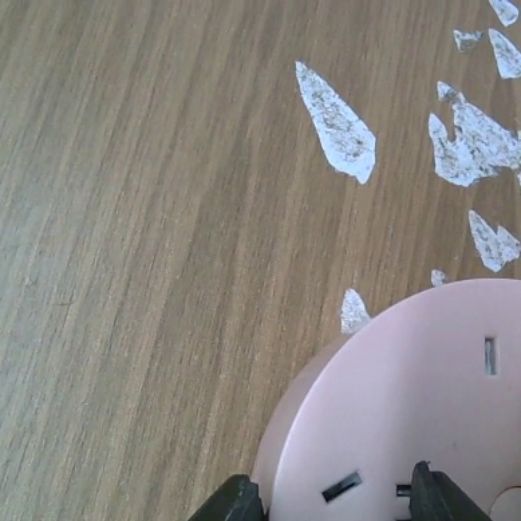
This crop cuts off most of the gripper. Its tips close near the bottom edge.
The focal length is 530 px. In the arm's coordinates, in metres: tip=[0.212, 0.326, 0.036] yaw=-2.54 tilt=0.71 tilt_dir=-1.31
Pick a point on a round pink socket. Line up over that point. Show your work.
Round pink socket: at (430, 382)
Going straight down, the gripper lands at: (338, 503)
Offset right in the picture ≈ 0.016 m
Offset up in the picture ≈ 0.022 m
Picture right, in the arm's axes = (cos(yaw), sin(yaw)) = (cos(-2.54), sin(-2.54)) = (-0.824, -0.566)
Picture up, in the arm's axes = (-sin(yaw), cos(yaw)) = (0.566, -0.824)
Move = offset right × picture right + offset up × picture up = 0.016 × (-0.824, -0.566) + 0.022 × (0.566, -0.824) = (-0.001, -0.027) m
Target = tip + move = (0.212, 0.326) + (-0.001, -0.027) = (0.211, 0.299) m
Distance to move = √((-0.001)² + (-0.027)²) = 0.027 m
Lined up before the move (within 0.02 m)? 0.027 ≥ 0.02, so no
